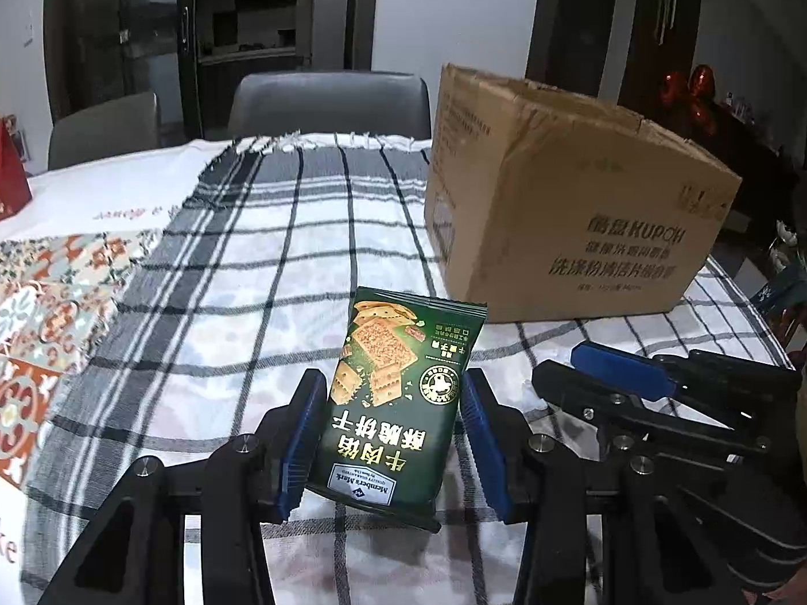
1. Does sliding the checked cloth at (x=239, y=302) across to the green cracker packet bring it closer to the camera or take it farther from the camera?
closer
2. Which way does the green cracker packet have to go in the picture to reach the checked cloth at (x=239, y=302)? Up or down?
up
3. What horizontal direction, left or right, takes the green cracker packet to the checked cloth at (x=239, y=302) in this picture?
left
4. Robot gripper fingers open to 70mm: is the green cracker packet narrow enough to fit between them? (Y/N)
Y.
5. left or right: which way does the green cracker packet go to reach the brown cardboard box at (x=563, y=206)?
right
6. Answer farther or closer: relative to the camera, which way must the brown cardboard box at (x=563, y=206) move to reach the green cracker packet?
closer
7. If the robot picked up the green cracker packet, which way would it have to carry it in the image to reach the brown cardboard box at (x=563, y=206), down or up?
up
